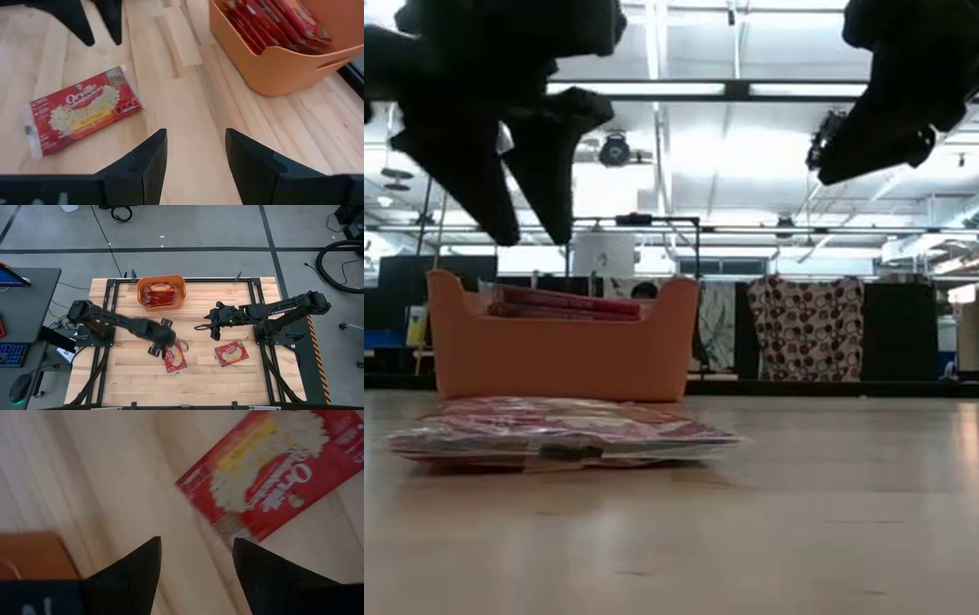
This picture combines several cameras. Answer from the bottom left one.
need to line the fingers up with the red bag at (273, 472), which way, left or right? Right
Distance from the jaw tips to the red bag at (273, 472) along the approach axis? 3.4 in
